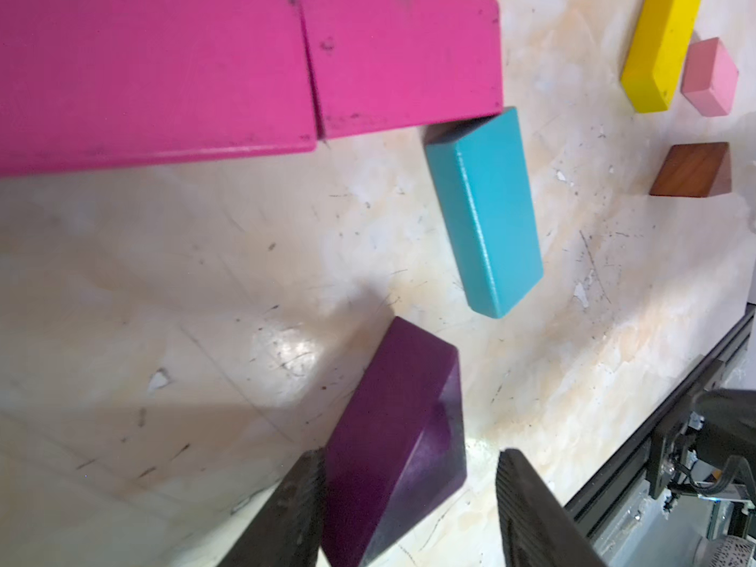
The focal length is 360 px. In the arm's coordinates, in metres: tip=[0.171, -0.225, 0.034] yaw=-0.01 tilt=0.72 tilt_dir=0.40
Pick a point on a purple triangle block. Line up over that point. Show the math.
Purple triangle block: pixel (389, 440)
Spot straight below the gripper: (406, 472)
Gap right in the image ≈ -0.002 m
Gap up in the image ≈ 0.008 m
Image right, in the arm's axes = (cos(yaw), sin(yaw)) = (cos(-0.01), sin(-0.01)) = (1.000, -0.010)
Image up, in the arm's axes = (-sin(yaw), cos(yaw)) = (0.010, 1.000)
Move = gap right * image right + gap up * image up = -0.002 * (1.000, -0.010) + 0.008 * (0.010, 1.000) = (-0.002, 0.008) m
Target = tip + move = (0.171, -0.225) + (-0.002, 0.008) = (0.169, -0.217) m
Distance to move = sqrt((-0.002)^2 + 0.008^2) = 0.008 m
Lined up to begin with (within 0.02 m)? 0.008 < 0.02, so yes
